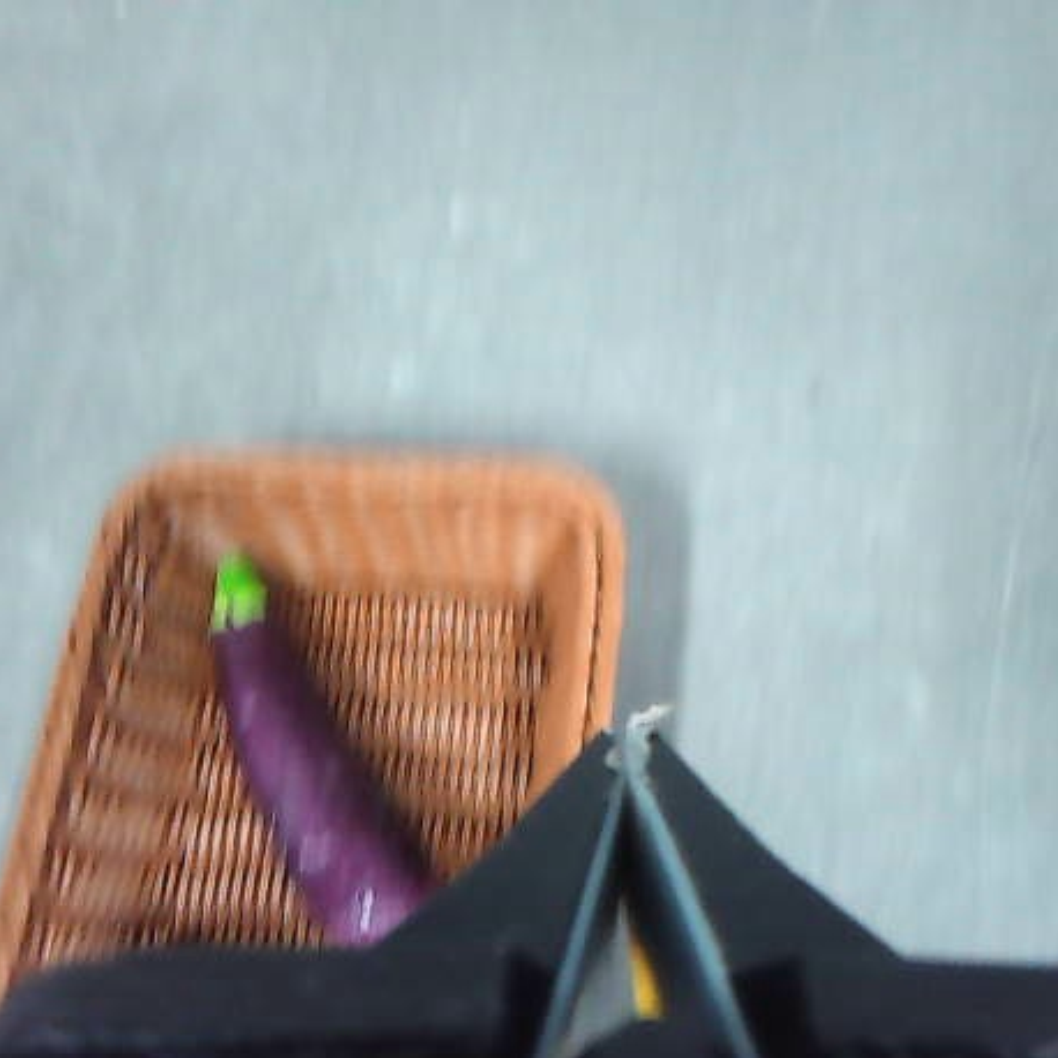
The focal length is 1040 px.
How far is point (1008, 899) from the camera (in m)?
0.376
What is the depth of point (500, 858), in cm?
9.3
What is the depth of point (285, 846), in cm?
35.2
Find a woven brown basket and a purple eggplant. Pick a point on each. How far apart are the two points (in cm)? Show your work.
Woven brown basket: pixel (444, 590), depth ≈ 41.9 cm
Purple eggplant: pixel (356, 867), depth ≈ 34.0 cm
Difference across the image ≈ 8.8 cm
Depth difference = 41.9 − 34.0 = 7.9 cm
Total distance = √(difference across the image² + depth difference²) = √(8.8² + 7.9²) = 11.8 cm
